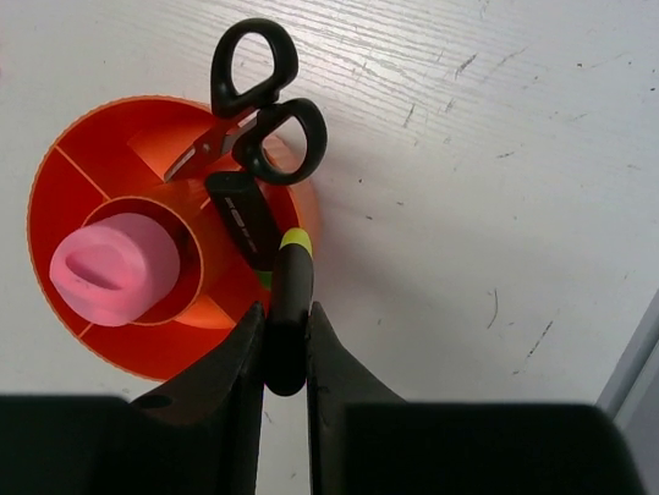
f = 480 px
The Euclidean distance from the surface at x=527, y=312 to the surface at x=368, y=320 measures 11 centimetres.
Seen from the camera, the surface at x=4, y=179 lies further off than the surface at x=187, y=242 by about 12 centimetres.
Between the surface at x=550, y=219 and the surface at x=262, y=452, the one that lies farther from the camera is the surface at x=262, y=452.
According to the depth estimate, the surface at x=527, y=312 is 33 centimetres from the camera.
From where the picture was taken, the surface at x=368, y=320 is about 34 centimetres away.
